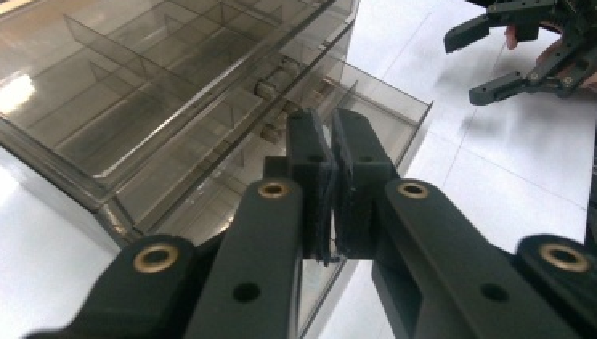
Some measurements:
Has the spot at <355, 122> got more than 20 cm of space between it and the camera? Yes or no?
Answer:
no
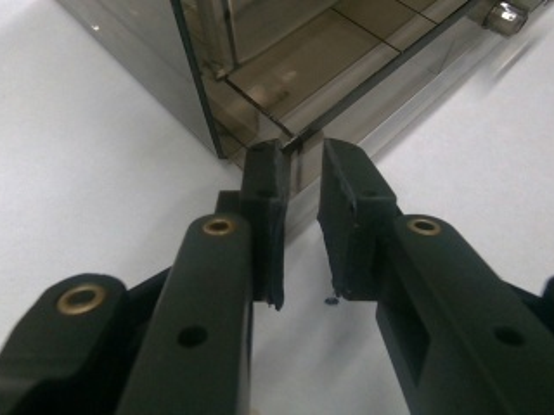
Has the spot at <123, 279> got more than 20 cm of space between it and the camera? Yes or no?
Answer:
no
